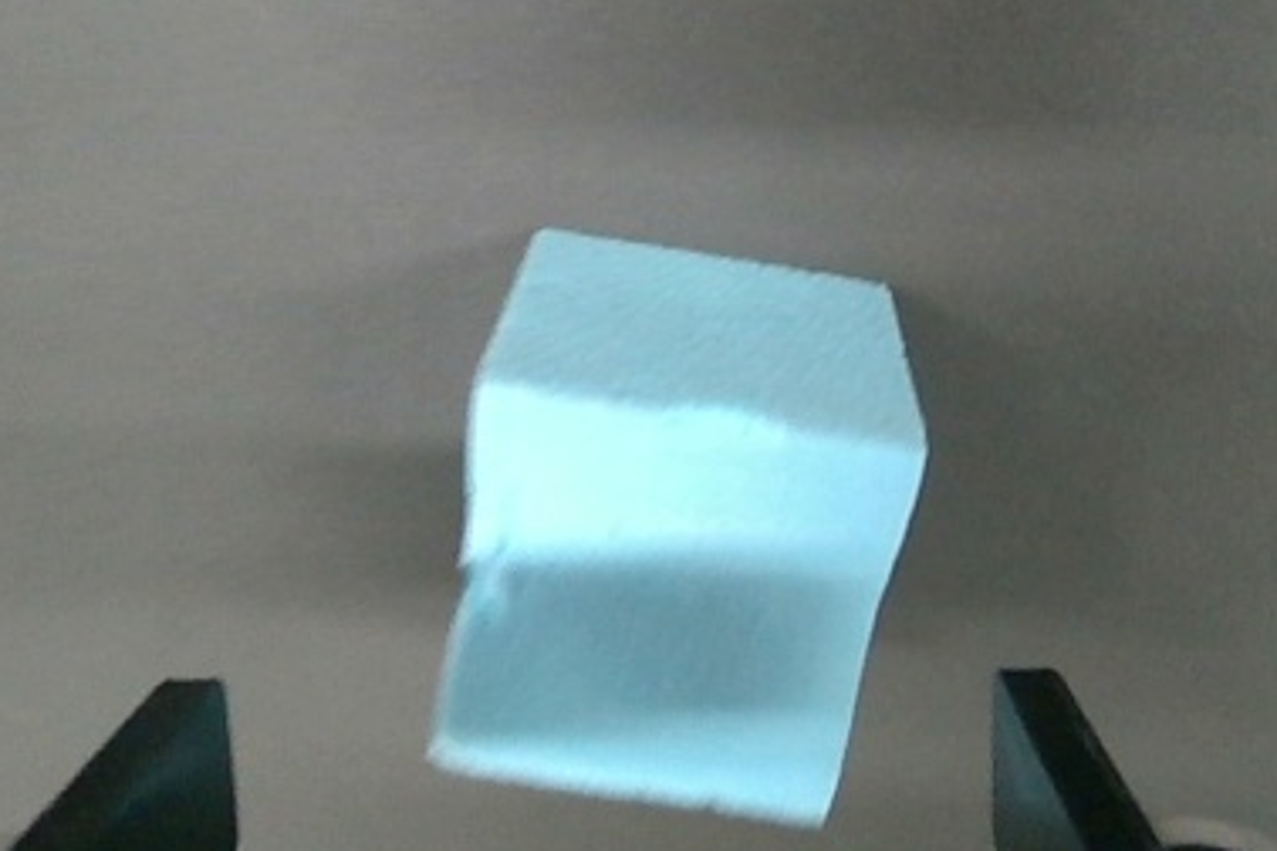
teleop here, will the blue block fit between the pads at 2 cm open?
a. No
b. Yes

a

